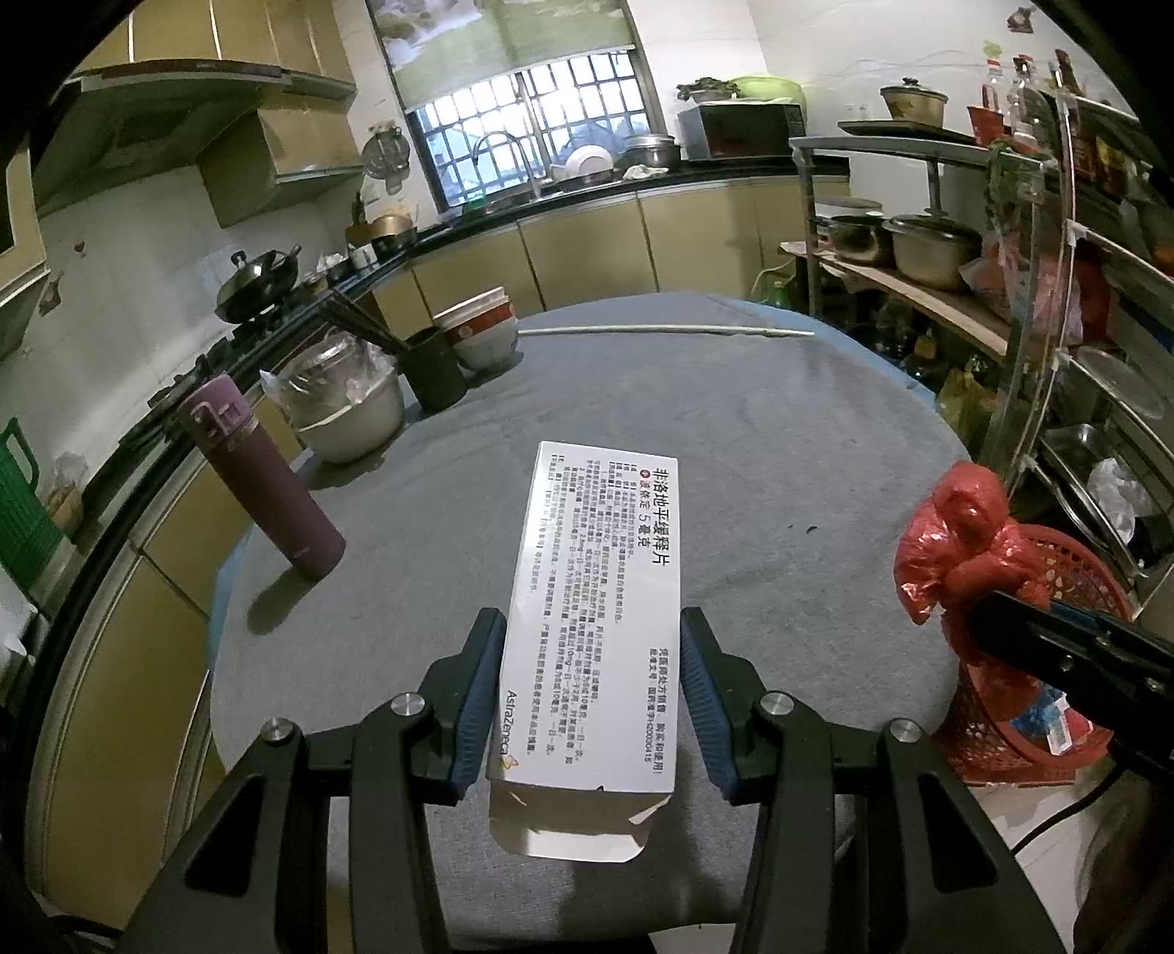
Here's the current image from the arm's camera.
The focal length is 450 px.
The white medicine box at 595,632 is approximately 1.7 inches in width.
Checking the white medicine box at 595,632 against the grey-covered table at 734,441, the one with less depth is the white medicine box.
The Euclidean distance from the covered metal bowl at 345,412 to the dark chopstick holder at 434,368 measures 5.3 inches.
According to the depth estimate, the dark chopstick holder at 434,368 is 22.1 inches from the camera.
